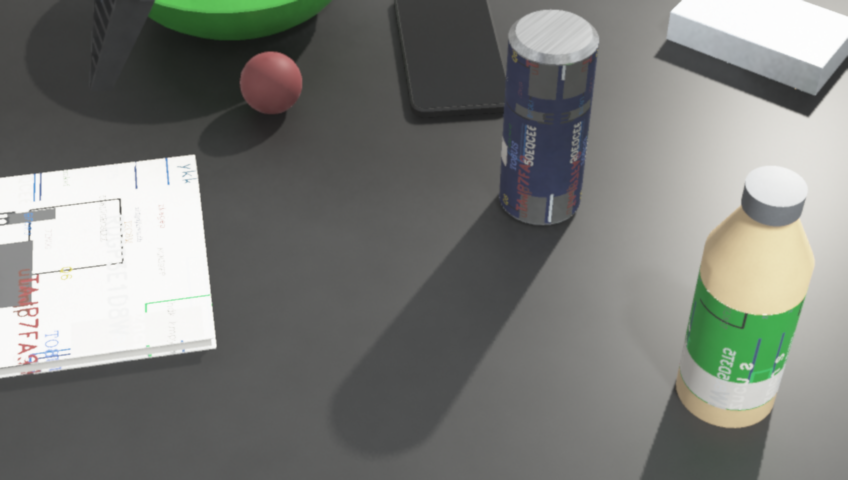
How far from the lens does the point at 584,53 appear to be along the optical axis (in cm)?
76.2

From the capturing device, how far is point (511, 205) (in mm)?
846

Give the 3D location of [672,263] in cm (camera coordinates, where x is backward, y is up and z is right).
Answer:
(-82.6, -1.5, 15.5)

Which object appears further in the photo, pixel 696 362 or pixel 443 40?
pixel 443 40

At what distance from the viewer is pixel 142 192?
85.8 centimetres

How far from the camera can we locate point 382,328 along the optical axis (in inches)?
30.95

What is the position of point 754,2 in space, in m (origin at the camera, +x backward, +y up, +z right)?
(-0.990, 0.177, 0.247)

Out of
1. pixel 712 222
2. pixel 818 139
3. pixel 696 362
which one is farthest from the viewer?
pixel 818 139

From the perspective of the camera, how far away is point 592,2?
3.391ft

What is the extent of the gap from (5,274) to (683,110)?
47.0cm

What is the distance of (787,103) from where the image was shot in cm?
94.3

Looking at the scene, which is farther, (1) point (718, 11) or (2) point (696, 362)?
(1) point (718, 11)

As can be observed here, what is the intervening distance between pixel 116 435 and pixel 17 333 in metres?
0.095

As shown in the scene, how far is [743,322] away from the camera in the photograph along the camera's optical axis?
67.6 cm

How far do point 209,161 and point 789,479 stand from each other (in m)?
0.428

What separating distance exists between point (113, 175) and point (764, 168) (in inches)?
16.89

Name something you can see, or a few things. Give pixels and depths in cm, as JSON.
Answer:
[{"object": "can", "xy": [547, 115], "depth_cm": 78.4}]

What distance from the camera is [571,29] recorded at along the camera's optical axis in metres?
0.776
